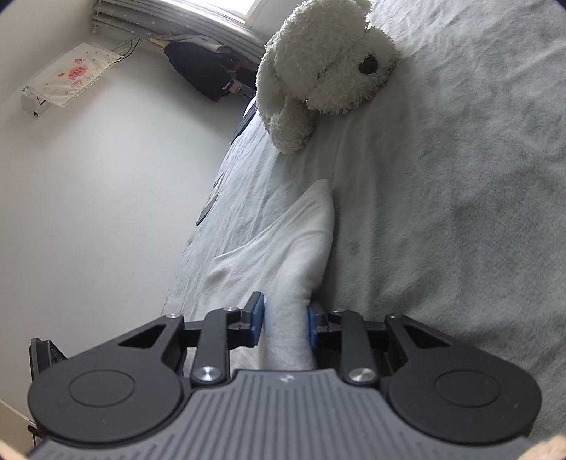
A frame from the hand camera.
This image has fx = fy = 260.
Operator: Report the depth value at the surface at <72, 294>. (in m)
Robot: 1.141 m
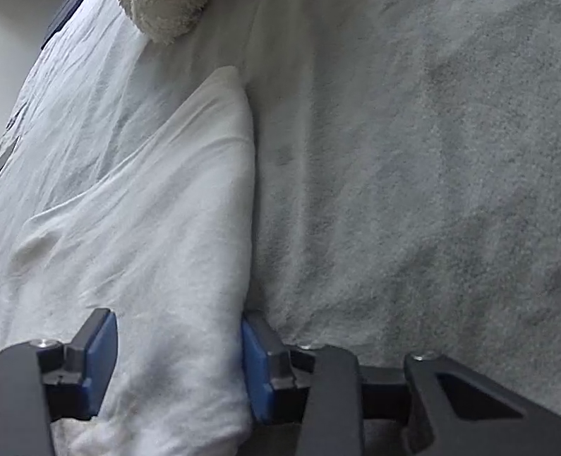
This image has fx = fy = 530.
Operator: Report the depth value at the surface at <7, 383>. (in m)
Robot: 0.075 m
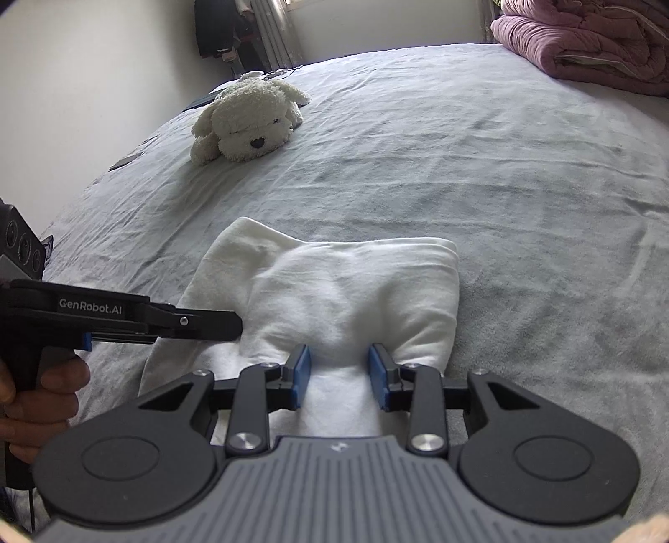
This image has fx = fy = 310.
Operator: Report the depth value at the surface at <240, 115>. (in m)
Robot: 0.395 m
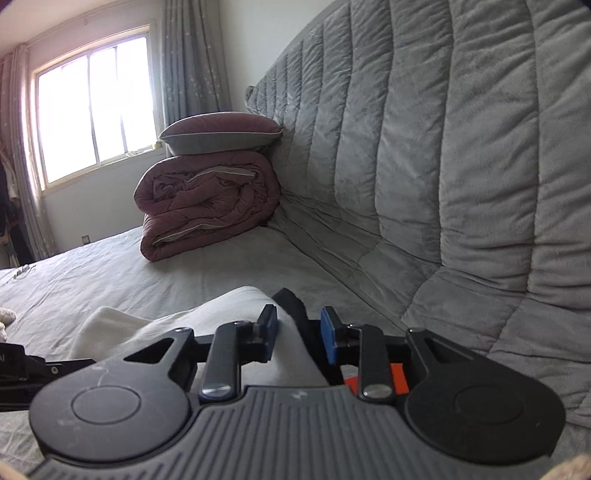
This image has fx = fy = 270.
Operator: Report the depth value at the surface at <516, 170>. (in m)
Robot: 0.211 m
